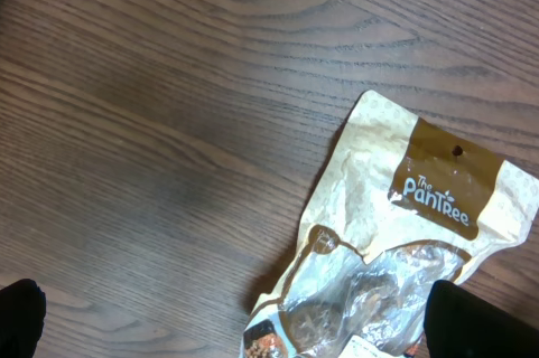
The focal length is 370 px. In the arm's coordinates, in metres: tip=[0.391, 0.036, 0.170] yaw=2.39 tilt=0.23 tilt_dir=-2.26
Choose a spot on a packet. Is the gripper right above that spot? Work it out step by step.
Packet: pixel (423, 204)
Spot straight below the gripper: (231, 165)
Offset right in the image ≈ 0.131 m
Offset up in the image ≈ -0.020 m
Image right, in the arm's axes = (cos(yaw), sin(yaw)) = (cos(2.39), sin(2.39)) = (-0.731, 0.683)
Image up, in the arm's axes = (-sin(yaw), cos(yaw)) = (-0.683, -0.731)
Move = offset right * image right + offset up * image up = 0.131 * (-0.731, 0.683) + (-0.020) * (-0.683, -0.731) = (-0.082, 0.104) m
Target = tip + move = (0.391, 0.036) + (-0.082, 0.104) = (0.309, 0.140) m
Distance to move = sqrt((-0.082)^2 + 0.104^2) = 0.132 m
Lined up (within 0.02 m)? 0.132 >= 0.02, so no
